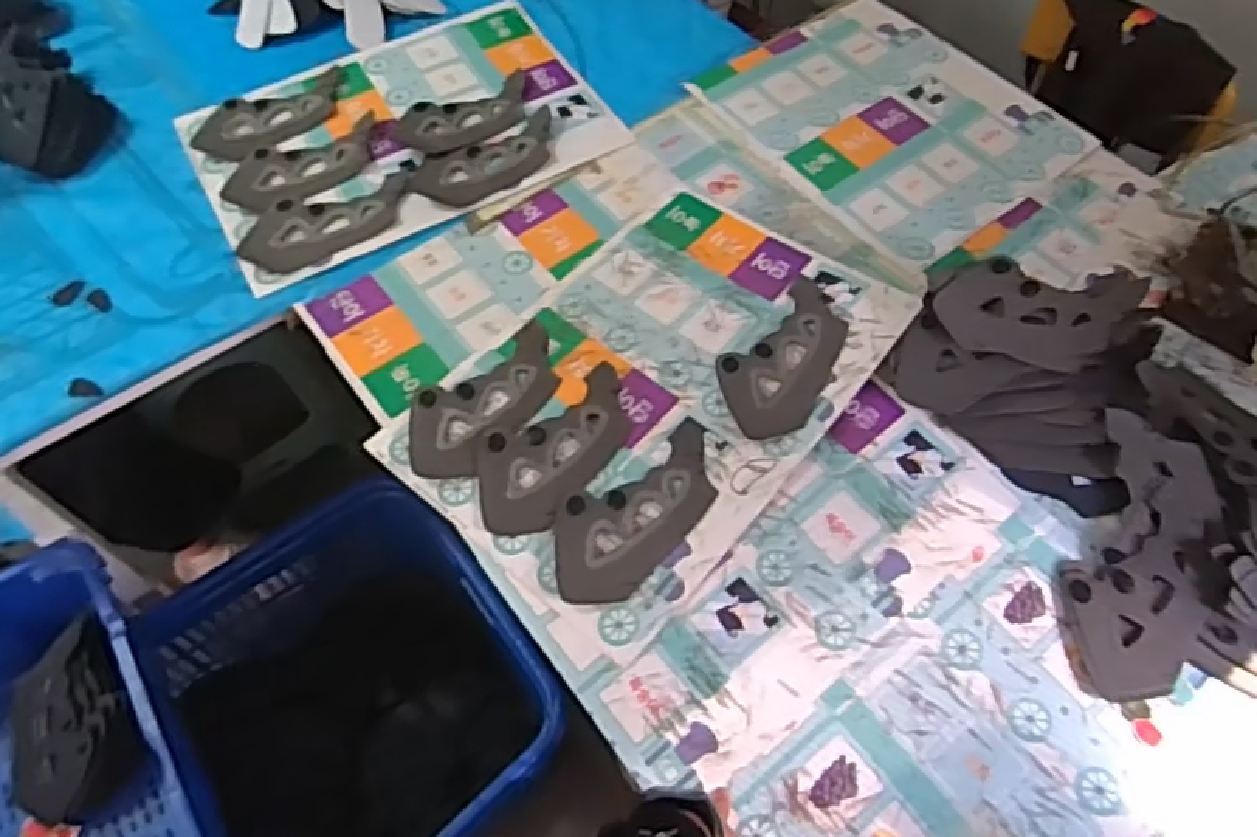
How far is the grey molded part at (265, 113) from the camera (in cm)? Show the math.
Edges: (188, 145), (340, 95)
True span ≈ 22.8 cm
Apparent span = √((340 − 188)² + (145 − 95)²) = 160 px
Focal length ≈ 910 px
Depth = focal length × true span / apparent span = 910 × 22.8 / 160 = 129.7 cm
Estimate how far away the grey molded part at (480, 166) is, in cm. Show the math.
Edges: (409, 190), (554, 132)
True span ≈ 21.4 cm
Apparent span = √((554 − 409)² + (190 − 132)²) = 156 px
Depth = focal length × true span / apparent span = 910 × 21.4 / 156 = 124.8 cm
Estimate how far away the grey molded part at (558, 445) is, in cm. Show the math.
Edges: (480, 514), (625, 412)
True span ≈ 19.5 cm
Apparent span = √((625 − 480)² + (514 − 412)²) = 177 px
Depth = focal length × true span / apparent span = 910 × 19.5 / 177 = 100.3 cm
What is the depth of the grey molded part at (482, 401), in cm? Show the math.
Edges: (408, 457), (552, 366)
True span ≈ 19.4 cm
Apparent span = √((552 − 408)² + (457 − 366)²) = 170 px
Depth = focal length × true span / apparent span = 910 × 19.4 / 170 = 103.8 cm
